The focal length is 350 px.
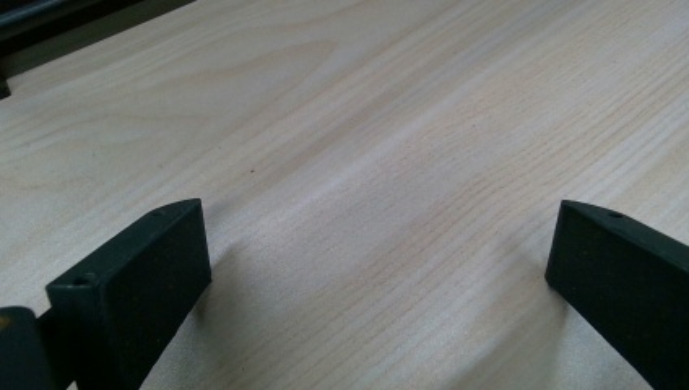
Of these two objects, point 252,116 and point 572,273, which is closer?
point 572,273

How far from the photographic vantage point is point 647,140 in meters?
0.182

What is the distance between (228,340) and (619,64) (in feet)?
0.856

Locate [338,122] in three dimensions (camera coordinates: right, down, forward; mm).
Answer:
(-3, -39, 190)

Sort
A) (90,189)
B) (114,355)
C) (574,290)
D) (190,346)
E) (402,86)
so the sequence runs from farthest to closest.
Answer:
(402,86) > (90,189) > (190,346) > (574,290) > (114,355)

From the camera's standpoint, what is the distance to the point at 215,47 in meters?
0.220

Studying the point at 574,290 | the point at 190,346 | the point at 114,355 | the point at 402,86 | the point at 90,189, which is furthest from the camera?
the point at 402,86

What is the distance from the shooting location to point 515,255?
0.506 feet

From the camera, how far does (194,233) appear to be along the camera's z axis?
10.1cm

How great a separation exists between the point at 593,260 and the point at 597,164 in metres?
0.109

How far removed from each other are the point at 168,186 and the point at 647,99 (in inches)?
10.31

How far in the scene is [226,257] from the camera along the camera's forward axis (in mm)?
155

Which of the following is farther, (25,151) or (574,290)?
(25,151)

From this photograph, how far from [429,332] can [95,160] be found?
183mm

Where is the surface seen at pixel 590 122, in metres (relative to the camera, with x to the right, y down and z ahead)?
(0.132, -0.039, 0.189)

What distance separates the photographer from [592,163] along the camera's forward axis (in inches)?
6.95

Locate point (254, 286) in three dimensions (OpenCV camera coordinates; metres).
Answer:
(-0.038, 0.039, 0.149)

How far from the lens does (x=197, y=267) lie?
0.345 feet

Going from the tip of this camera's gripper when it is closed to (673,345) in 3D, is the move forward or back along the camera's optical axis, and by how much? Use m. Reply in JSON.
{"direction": "back", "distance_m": 0.040}

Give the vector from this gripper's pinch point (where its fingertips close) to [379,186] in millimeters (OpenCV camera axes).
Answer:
(7, -12, 58)

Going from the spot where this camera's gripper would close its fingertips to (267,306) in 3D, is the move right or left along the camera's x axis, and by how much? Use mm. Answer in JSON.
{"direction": "left", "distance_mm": 42}

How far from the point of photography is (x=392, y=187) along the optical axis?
0.171 meters

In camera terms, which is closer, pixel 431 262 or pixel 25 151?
pixel 431 262

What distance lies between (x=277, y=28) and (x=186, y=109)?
81 millimetres

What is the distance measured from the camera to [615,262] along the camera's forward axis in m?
0.086

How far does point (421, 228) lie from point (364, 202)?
29mm

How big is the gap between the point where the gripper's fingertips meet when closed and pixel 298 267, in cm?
5.5
